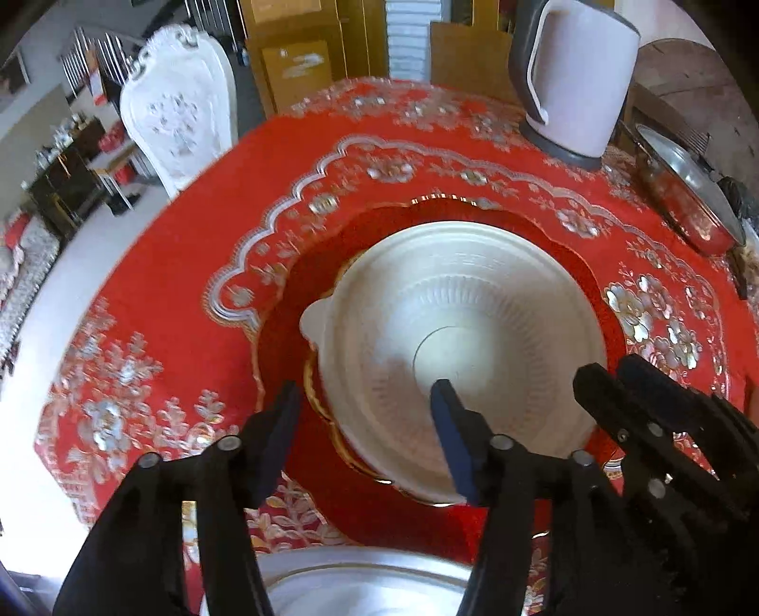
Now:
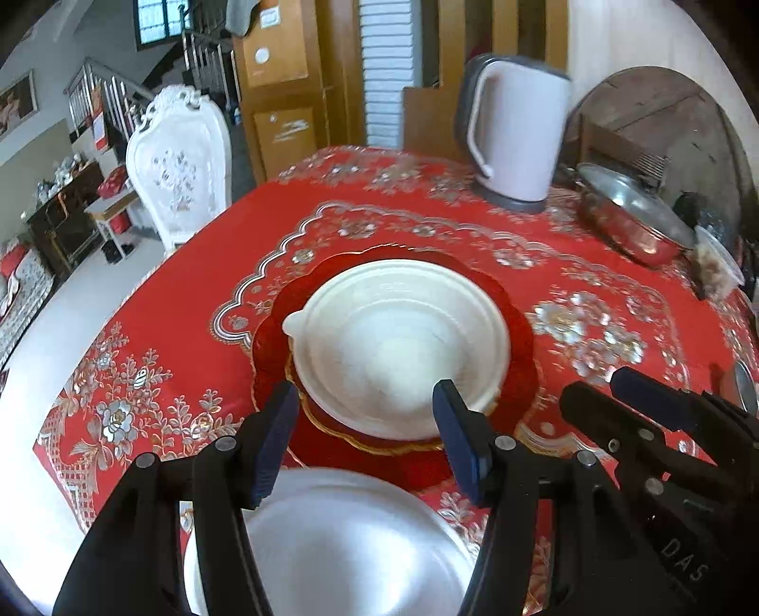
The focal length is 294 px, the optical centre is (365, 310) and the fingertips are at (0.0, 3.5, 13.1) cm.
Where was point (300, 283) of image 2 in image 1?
[322, 242]
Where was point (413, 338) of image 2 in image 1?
[475, 329]
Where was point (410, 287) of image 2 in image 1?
[478, 260]
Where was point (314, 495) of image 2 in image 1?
[330, 578]
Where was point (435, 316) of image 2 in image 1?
[508, 301]
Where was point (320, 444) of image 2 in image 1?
[348, 491]
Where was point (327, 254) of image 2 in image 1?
[354, 201]
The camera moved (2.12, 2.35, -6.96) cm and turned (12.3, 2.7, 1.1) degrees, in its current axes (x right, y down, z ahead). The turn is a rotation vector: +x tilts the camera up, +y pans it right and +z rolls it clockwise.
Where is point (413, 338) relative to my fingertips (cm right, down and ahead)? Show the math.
Same point in image 1: (475, 329)
Lens distortion: small
Corrected for the turn = (475, 329) rotated by (-12.3, -2.7, -1.1) degrees = (464, 391)
Shift in y = 391 - 338 = 53 px
Pixels from centre = 391 - 310 = 81 px
Depth = (focal length * move down - pixels from centre * move ahead) / shift = (294 * 2.35 - 81 * (-6.96)) / 53 = (690.9 - (-563.76)) / 53 = 1254.66 / 53 = 23.7 cm
Right of the camera = (x - centre x) * depth / focal length = (413 - 365) * 23.7 / 294 = 3.9 cm
Down from the camera = (y - centre y) * depth / focal length = (338 - 310) * 23.7 / 294 = 2.3 cm
From the fingertips = (right, down, depth) - fingertips = (3.9, 2.3, 23.7) - (0.0, 3.5, 13.1) = (3.9, -1.2, 10.6) cm
Would the fingertips close on that exact spot? no
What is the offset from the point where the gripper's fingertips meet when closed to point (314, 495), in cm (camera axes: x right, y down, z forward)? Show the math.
Same point in image 1: (330, 578)
Lens distortion: too large to triangulate
Estimated depth: about 12.4 cm
Right of the camera: about -2.5 cm
Down from the camera: about 9.3 cm
From the fingertips = (right, down, depth) - fingertips = (-2.5, 9.3, 12.4) - (0.0, 3.5, 13.1) = (-2.5, 5.8, -0.7) cm
Would the fingertips close on that exact spot? no
